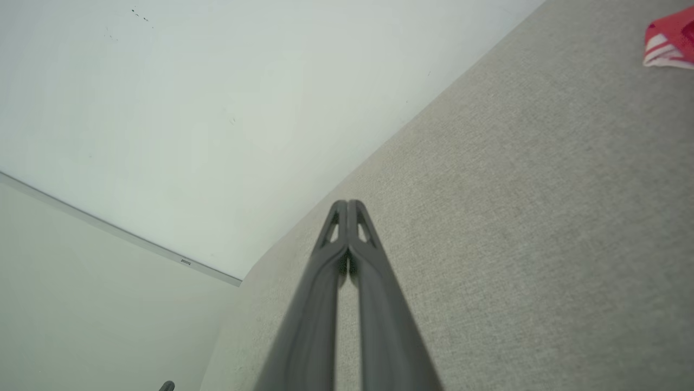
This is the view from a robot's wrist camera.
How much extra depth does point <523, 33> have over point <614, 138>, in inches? 5.7 inches.
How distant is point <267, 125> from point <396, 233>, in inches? 19.0 inches.
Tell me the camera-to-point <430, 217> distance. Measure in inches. 10.3 inches.
